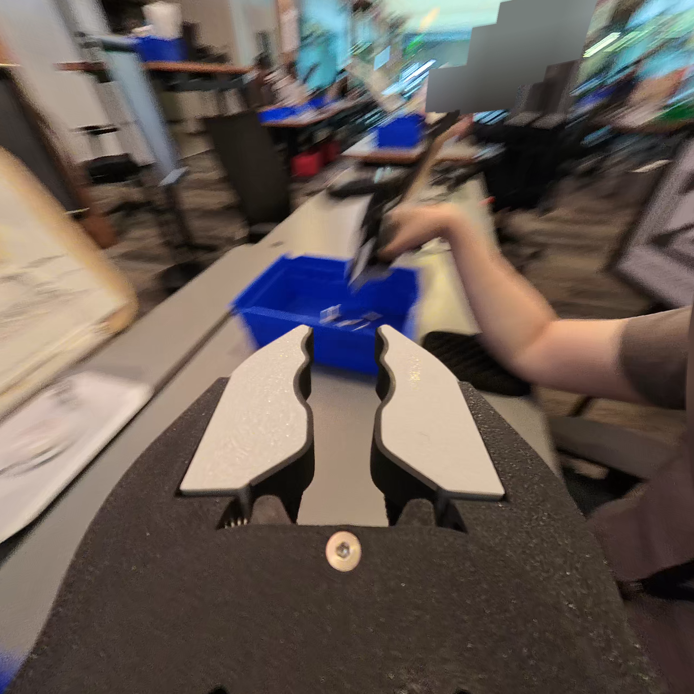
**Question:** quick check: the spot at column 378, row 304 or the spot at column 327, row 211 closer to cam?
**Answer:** the spot at column 378, row 304

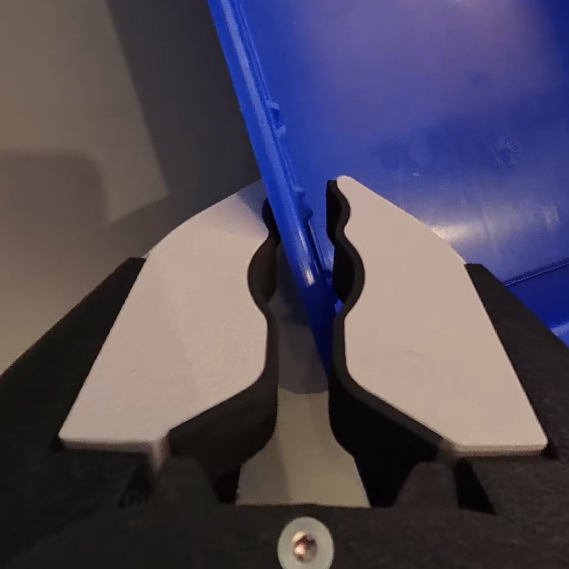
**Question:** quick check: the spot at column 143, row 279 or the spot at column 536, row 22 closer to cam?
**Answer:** the spot at column 143, row 279

